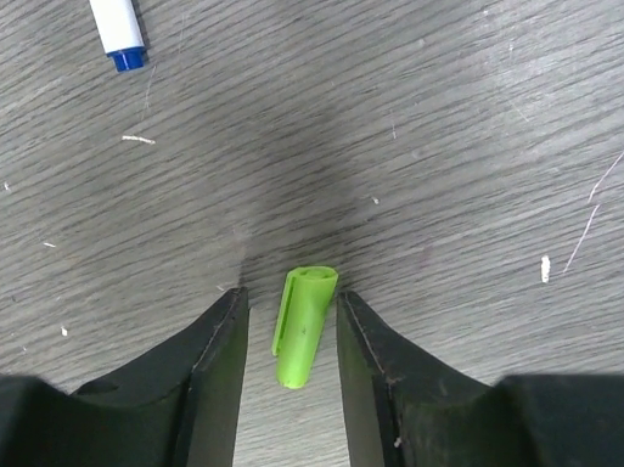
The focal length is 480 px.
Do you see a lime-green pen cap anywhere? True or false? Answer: true
